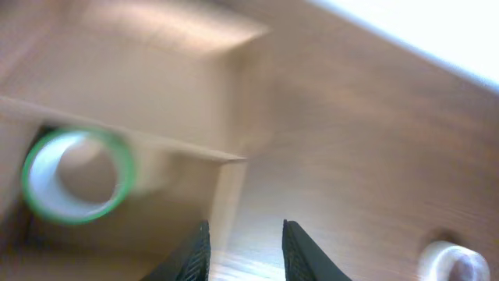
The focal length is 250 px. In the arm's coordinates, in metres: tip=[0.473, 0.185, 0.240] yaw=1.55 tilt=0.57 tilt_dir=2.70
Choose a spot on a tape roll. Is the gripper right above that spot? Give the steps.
Tape roll: pixel (59, 207)
Going straight down, the gripper lands at: (200, 182)
Gap right in the picture ~ -0.148 m
Gap up in the picture ~ -0.022 m
Picture right, in the arm's axes = (cos(yaw), sin(yaw)) = (cos(1.55), sin(1.55)) = (0.021, 1.000)
Picture up, in the arm's axes = (-sin(yaw), cos(yaw)) = (-1.000, 0.021)
Move = gap right * picture right + gap up * picture up = -0.148 * (0.021, 1.000) + (-0.022) * (-1.000, 0.021) = (0.019, -0.148) m
New position = tip + move = (0.473, 0.185) + (0.019, -0.148) = (0.492, 0.037) m
Length of the move = sqrt(0.019**2 + (-0.148)**2) = 0.149 m
Lined up (within 0.02 m)? 0.149 >= 0.02, so no
